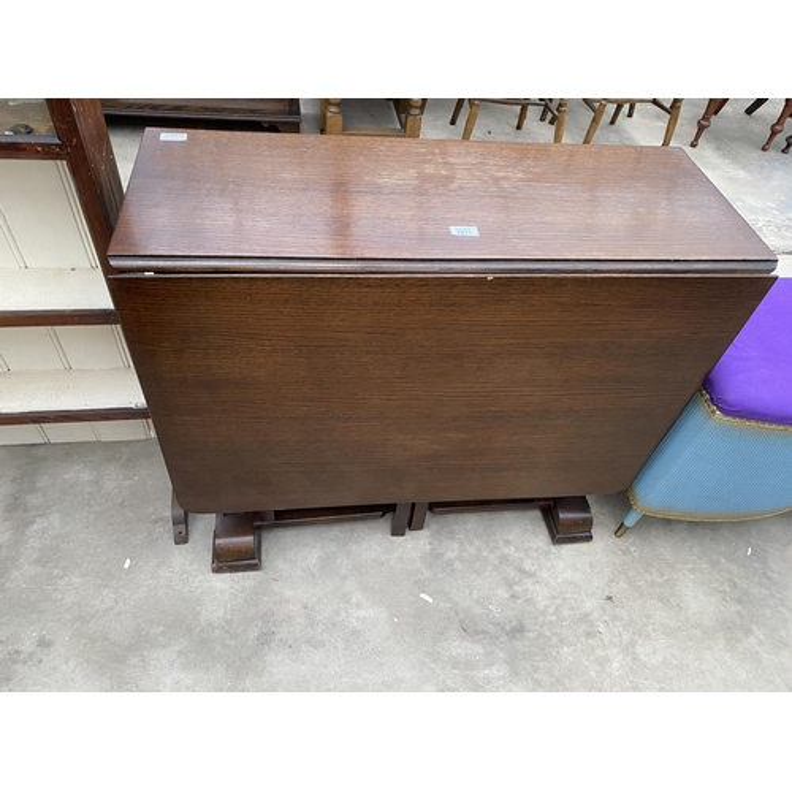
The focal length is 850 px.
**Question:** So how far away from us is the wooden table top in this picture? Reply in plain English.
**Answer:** Looks like 4.2 ft.

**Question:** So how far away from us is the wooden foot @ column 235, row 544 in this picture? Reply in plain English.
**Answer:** 5.1 ft.

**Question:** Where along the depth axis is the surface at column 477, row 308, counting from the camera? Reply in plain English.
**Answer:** Estimated at 4.0 ft.

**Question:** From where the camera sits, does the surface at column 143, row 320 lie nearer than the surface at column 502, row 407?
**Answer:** Yes.

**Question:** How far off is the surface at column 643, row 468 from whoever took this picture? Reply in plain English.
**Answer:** It's 5.1 ft away.

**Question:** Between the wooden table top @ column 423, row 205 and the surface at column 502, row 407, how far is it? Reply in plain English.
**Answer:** It comes to 1.1 ft.

